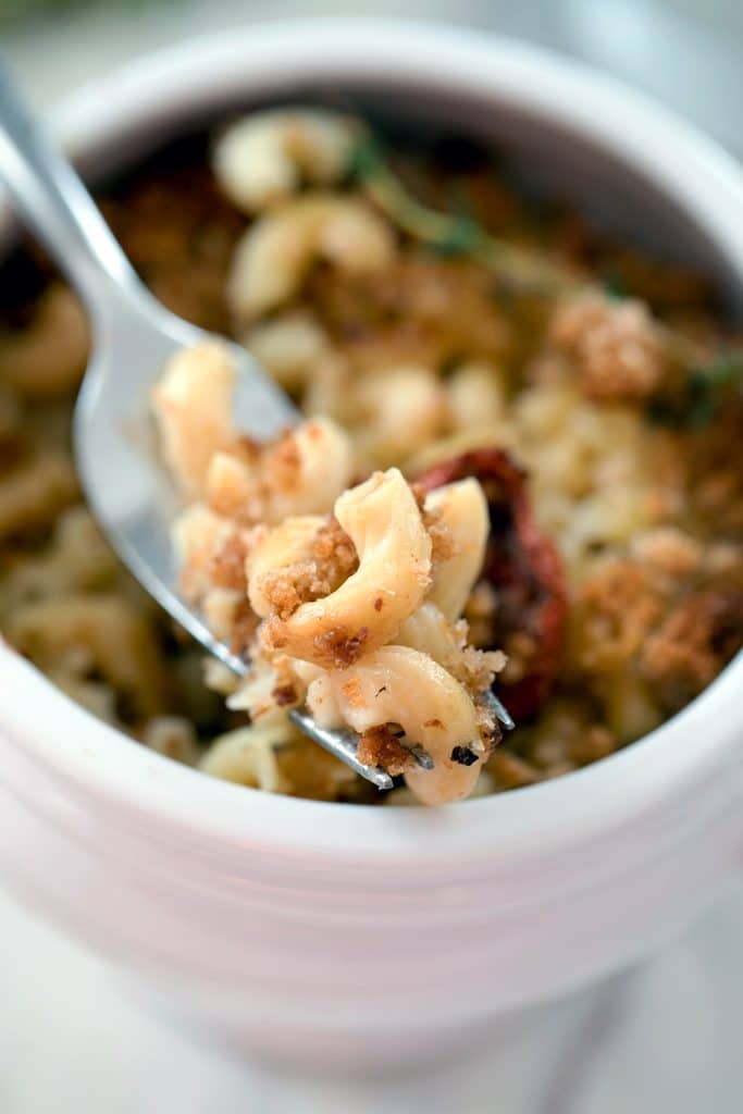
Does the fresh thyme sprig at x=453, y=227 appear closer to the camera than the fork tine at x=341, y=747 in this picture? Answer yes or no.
No
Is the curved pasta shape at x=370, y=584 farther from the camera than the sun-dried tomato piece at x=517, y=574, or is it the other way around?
The sun-dried tomato piece
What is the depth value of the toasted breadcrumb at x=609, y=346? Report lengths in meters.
0.317 meters
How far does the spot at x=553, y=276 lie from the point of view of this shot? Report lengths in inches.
13.1 inches
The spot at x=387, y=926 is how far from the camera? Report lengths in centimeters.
24.9 centimeters
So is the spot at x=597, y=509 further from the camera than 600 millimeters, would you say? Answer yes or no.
No
